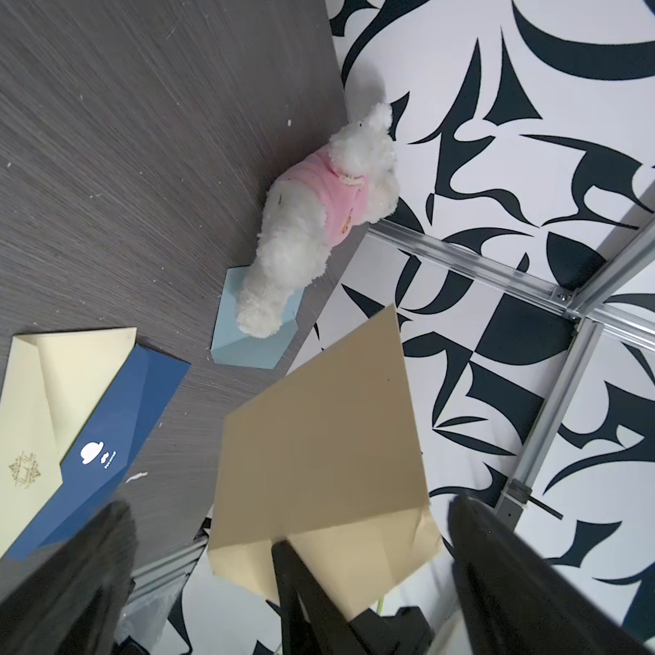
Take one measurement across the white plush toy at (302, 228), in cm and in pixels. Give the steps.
True span ~ 26.5 cm
Opposite edges: (240, 292), (390, 138)
Span in pixels = sqrt((390 - 240)**2 + (292 - 138)**2) = 215 px
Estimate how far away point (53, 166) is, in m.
0.249
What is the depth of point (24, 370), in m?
0.282
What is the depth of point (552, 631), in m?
0.061
